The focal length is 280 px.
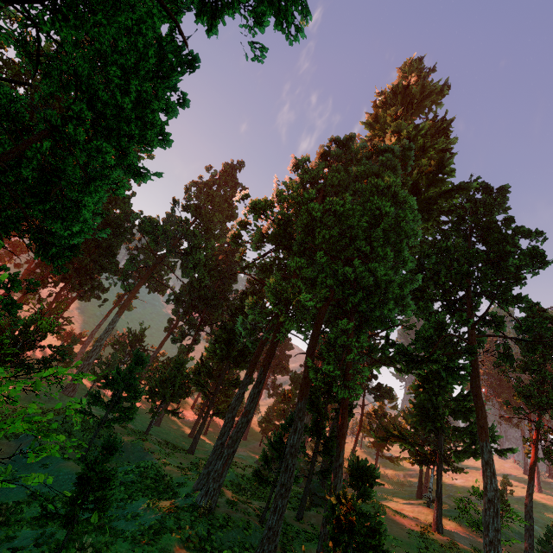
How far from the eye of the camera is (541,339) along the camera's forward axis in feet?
96.8

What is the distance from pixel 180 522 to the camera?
13.4 meters

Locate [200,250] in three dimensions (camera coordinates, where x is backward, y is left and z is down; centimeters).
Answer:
(-4284, 1172, -408)

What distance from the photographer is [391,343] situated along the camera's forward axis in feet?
80.9

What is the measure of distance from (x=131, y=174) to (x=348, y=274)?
12648 mm

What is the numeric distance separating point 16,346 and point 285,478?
24.5 m

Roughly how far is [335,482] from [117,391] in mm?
19120

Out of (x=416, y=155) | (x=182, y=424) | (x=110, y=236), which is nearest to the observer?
(x=416, y=155)

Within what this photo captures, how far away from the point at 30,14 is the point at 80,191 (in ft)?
38.4

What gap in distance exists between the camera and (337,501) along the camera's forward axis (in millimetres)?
10500

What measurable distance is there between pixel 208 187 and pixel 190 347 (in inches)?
1089

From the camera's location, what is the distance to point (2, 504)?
1503cm

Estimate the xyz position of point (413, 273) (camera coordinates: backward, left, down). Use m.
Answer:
(-27.42, -13.58, -0.30)

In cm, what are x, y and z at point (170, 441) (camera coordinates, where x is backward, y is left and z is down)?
(-3359, 1286, 2000)

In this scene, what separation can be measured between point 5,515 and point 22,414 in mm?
14051

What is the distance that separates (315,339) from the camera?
1750 centimetres

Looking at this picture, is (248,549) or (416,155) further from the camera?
(416,155)

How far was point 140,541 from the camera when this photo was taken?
11383 mm

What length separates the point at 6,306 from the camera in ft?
61.4

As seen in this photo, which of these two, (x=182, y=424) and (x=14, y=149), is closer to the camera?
(x=14, y=149)

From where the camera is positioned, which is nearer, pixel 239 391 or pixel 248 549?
pixel 248 549

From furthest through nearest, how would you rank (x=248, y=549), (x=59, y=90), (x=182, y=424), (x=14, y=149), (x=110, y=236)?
(x=182, y=424)
(x=110, y=236)
(x=59, y=90)
(x=248, y=549)
(x=14, y=149)

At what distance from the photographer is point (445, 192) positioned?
2986 cm
